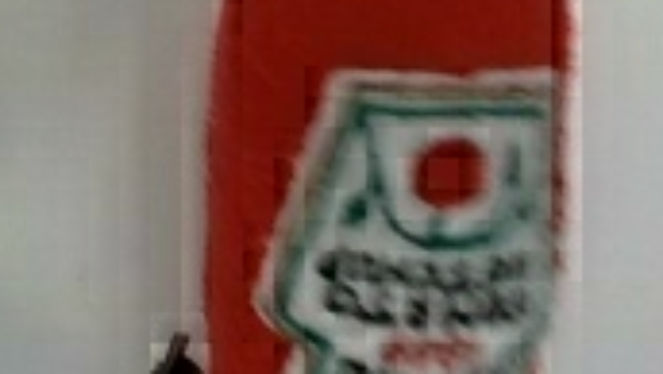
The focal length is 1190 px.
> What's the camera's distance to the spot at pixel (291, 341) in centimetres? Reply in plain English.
By my estimate, the spot at pixel (291, 341) is 19.1 centimetres from the camera.
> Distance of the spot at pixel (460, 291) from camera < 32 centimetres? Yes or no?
Yes.
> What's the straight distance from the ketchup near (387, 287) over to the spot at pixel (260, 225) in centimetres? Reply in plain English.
Going straight from the ketchup near (387, 287) to the spot at pixel (260, 225) covers 2.2 centimetres.
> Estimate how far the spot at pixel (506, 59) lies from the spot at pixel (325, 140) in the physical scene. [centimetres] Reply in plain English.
A straight line from the spot at pixel (325, 140) to the spot at pixel (506, 59) would be 3.1 centimetres long.
